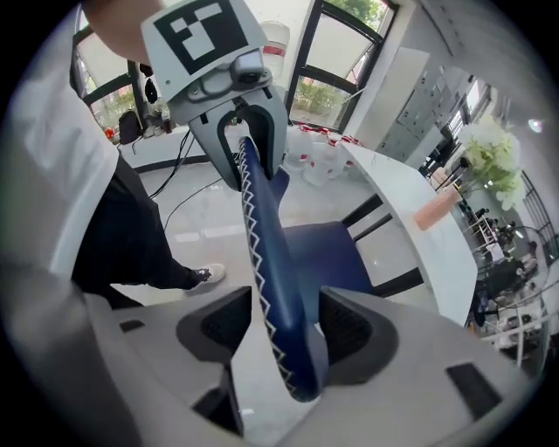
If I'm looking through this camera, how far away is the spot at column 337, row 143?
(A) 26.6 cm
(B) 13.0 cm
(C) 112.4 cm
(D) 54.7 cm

C

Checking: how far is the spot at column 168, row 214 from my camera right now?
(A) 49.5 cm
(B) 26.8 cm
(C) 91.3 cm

C

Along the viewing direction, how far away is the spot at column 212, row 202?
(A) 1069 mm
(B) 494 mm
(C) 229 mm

A

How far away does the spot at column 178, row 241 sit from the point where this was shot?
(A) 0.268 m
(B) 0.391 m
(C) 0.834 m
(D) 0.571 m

C

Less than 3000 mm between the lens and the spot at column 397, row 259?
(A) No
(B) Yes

B

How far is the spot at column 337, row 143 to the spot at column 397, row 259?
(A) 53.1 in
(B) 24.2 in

A

